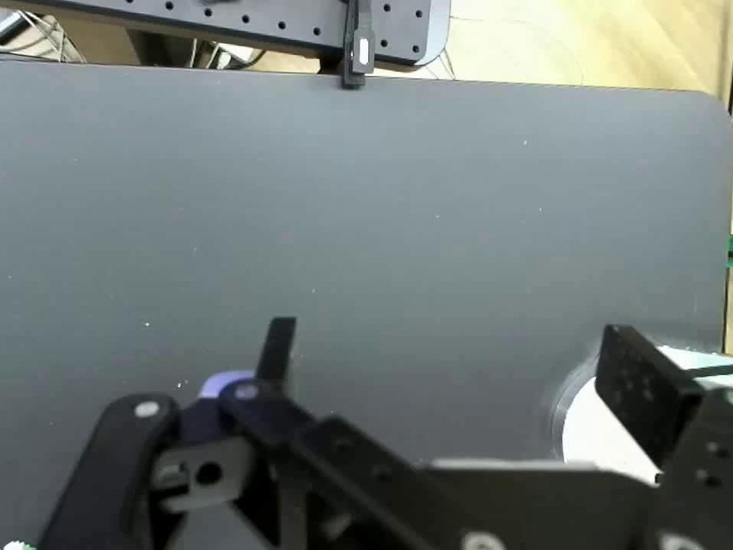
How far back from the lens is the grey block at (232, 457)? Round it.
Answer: around 0.11 metres
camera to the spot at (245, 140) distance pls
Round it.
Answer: around 0.48 metres
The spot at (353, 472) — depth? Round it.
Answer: around 0.09 metres
